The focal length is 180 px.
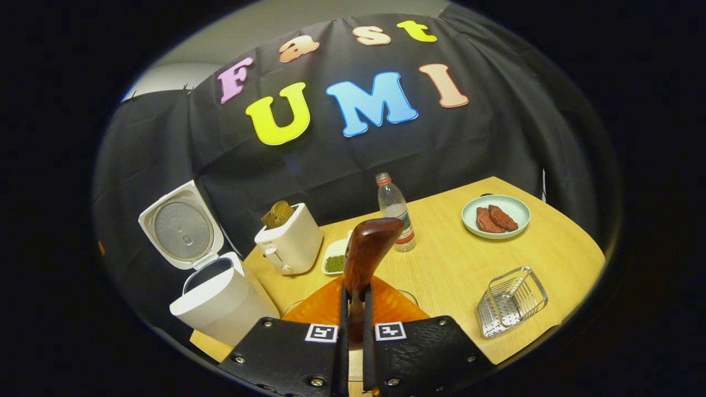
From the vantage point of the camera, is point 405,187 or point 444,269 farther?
point 405,187

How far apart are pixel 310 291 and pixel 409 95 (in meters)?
0.92

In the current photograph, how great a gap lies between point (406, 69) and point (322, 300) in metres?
0.97

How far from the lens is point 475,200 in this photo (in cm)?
46.1

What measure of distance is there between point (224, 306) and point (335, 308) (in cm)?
27.7

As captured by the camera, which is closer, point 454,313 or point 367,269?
point 367,269

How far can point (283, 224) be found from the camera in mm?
490

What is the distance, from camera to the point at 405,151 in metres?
0.75

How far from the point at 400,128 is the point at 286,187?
63.2 cm

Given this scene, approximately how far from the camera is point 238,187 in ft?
2.82

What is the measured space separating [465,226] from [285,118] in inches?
35.06

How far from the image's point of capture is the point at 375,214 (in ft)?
2.31

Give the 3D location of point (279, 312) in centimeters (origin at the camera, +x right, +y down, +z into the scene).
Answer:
(-18.6, 31.9, 33.2)

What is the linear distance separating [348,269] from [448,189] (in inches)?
32.16

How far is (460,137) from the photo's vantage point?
2.215ft

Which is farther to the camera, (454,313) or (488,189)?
(488,189)

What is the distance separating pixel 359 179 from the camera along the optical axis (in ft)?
2.68

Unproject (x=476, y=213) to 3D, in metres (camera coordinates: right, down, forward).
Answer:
(0.359, 0.044, 0.429)

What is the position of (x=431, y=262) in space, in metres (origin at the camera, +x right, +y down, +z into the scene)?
(0.179, 0.163, 0.363)

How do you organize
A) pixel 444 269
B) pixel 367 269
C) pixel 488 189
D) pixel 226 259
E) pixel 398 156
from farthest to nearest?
pixel 398 156 → pixel 488 189 → pixel 226 259 → pixel 444 269 → pixel 367 269

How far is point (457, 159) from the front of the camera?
28.11 inches

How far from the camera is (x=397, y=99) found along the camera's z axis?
2.183 feet

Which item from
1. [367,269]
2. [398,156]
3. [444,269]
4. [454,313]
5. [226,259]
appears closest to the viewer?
[367,269]
